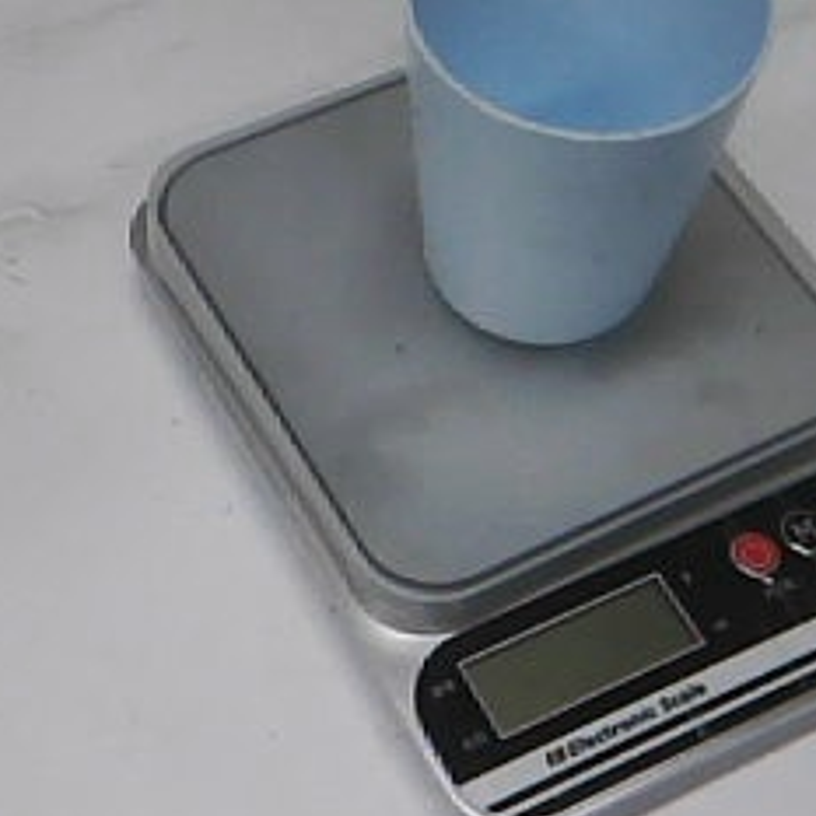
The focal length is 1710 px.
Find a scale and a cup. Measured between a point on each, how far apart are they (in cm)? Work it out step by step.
Scale: pixel (628, 555), depth ≈ 40.3 cm
Cup: pixel (590, 15), depth ≈ 38.7 cm
Offset across the image ≈ 12.1 cm
Depth offset = 40.3 - 38.7 = 1.6 cm
Total distance = sqrt(offset across the image^2 + depth offset^2) = sqrt(12.1^2 + 1.6^2) = 12.2 cm
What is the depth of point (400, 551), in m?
0.386
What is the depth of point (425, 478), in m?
0.395
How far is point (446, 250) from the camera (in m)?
0.393
